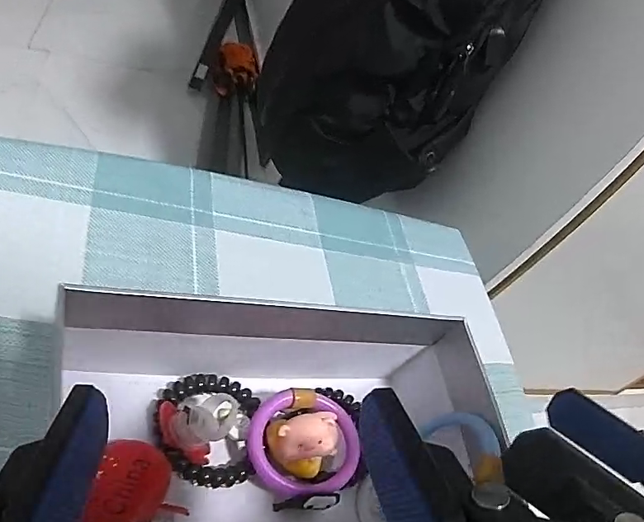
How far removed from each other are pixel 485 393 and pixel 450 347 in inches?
1.23

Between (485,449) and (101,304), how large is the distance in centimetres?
17.2

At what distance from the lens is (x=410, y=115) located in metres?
0.466

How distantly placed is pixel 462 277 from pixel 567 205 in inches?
5.26

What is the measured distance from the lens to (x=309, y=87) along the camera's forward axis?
19.80 inches

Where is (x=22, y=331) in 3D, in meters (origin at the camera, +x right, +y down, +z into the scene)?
(-0.126, 0.030, 0.188)

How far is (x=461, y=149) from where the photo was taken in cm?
53.7

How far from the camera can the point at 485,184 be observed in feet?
1.647

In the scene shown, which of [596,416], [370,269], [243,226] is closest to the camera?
[596,416]

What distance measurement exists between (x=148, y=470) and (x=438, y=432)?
14.0 centimetres

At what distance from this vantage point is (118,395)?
19.3 cm

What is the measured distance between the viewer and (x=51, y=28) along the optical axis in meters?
0.995

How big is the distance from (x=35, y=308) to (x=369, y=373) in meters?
0.168

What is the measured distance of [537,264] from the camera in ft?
1.551

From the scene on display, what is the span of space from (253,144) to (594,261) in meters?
0.678

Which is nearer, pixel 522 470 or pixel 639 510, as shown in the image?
pixel 639 510

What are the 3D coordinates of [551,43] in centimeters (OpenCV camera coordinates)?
(23.2, -20.9, 43.0)

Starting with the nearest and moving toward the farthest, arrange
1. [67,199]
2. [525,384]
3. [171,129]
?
[67,199] → [525,384] → [171,129]

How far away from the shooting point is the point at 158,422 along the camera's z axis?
0.614 feet

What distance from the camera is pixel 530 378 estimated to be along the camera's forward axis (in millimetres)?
783

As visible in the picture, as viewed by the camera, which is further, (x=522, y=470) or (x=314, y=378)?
(x=314, y=378)

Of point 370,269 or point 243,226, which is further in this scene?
point 370,269

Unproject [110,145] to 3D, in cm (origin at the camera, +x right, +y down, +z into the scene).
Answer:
(-38.6, -21.8, 86.7)
